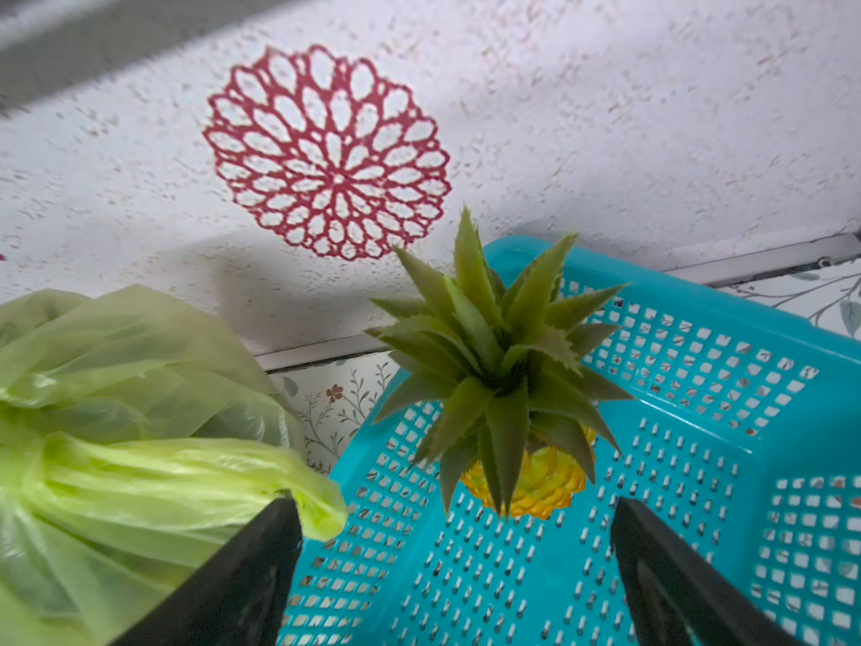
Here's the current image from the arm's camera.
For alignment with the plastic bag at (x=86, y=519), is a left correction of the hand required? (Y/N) Y
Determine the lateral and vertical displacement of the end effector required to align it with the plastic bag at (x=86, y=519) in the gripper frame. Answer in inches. left by 6.3 inches and down by 2.1 inches
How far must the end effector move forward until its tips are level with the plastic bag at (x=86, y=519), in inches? 1.5 inches
